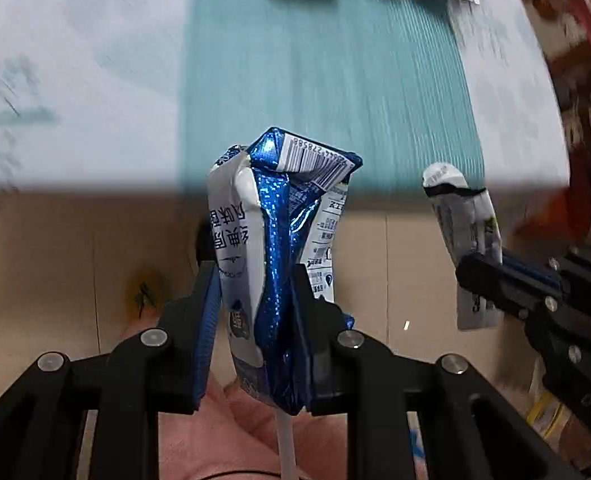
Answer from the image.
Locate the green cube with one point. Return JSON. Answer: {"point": null}
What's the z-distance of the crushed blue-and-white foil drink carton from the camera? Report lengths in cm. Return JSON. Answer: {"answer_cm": 11.9}
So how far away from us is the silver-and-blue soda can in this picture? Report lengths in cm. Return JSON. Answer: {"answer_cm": null}
